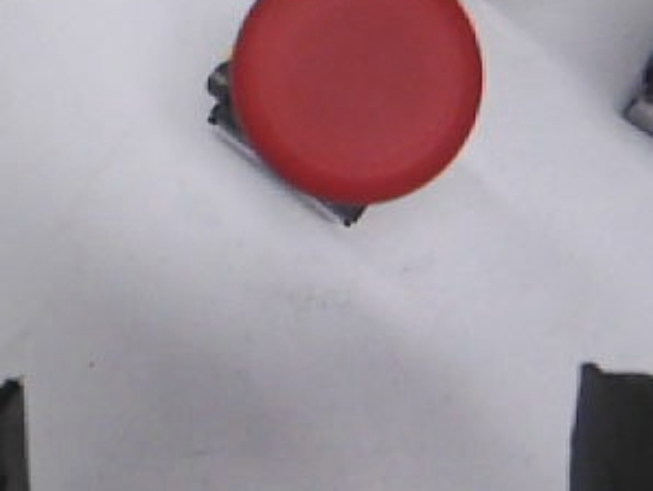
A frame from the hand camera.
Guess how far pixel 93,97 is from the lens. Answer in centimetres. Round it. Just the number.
23
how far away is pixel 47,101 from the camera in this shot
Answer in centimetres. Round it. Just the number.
23
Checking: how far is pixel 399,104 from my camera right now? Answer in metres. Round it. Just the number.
0.16
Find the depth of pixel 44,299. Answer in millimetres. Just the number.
228
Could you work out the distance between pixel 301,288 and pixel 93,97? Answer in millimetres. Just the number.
61
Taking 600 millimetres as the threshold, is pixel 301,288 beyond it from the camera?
no
